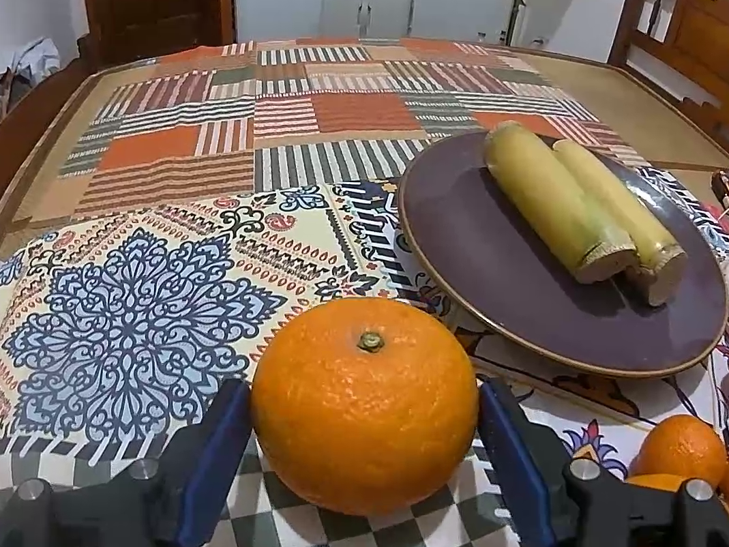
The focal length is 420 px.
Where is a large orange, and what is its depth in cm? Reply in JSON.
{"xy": [363, 391], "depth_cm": 9.7}
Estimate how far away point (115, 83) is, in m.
0.859
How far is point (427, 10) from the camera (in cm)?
178.6
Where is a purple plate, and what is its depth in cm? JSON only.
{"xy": [466, 234], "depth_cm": 20.5}
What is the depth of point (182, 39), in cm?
207.0
